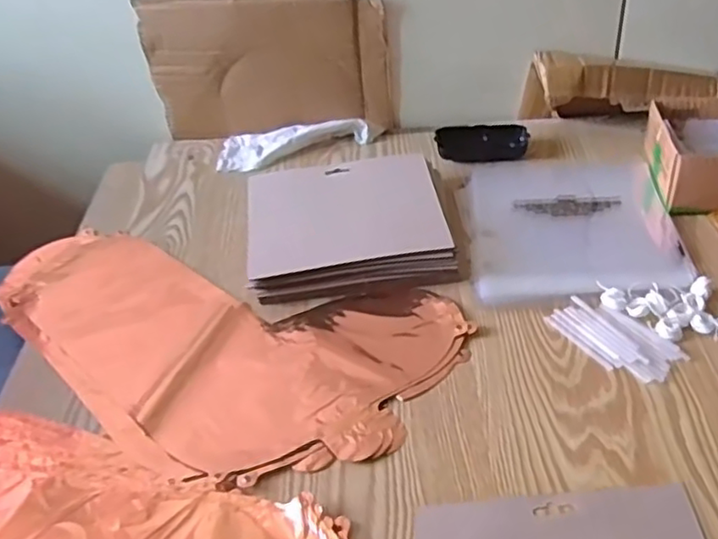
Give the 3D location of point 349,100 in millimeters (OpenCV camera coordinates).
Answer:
(-8, -217, 866)

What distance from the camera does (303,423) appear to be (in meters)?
0.53

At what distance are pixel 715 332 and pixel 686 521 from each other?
188 mm

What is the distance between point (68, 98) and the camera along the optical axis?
3.236ft

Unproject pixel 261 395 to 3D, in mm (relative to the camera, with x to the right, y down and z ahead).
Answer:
(-79, 106, 564)

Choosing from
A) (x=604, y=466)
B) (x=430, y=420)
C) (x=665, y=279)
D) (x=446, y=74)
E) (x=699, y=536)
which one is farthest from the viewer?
(x=446, y=74)

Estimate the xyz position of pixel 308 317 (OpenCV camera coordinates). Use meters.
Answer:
(-0.044, 0.046, 0.627)

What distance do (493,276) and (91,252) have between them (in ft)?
1.41

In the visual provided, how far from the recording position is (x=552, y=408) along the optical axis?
51.4 cm

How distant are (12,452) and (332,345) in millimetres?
264

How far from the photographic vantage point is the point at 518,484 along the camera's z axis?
0.47 m

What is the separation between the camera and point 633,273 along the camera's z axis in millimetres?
617

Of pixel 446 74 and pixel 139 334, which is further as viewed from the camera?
pixel 446 74

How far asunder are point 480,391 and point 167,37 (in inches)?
22.41

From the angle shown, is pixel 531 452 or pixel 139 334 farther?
pixel 139 334

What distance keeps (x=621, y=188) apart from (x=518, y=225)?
0.516 ft

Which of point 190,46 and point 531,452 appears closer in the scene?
point 531,452

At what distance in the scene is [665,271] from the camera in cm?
60.6

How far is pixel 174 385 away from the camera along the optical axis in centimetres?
58.7

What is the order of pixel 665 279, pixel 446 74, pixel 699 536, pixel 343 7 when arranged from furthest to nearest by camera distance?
pixel 446 74
pixel 343 7
pixel 665 279
pixel 699 536

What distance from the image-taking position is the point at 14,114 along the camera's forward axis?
0.98 meters

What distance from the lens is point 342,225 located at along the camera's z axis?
2.327 feet

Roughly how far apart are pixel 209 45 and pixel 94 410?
462mm
